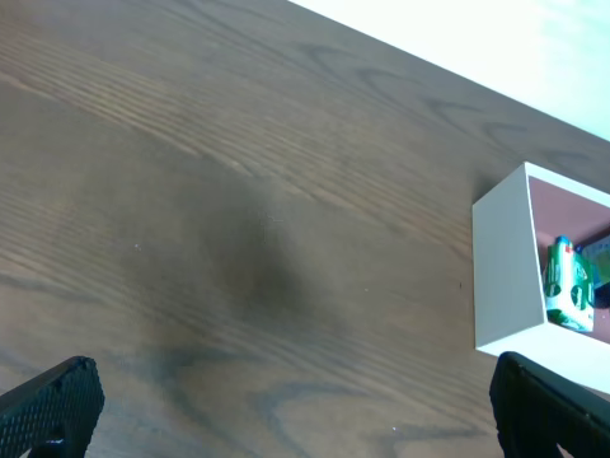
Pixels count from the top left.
required lateral move for the container at (506, 272): right
gripper advance to level with the container at (506, 272) (centimeters): 27.9
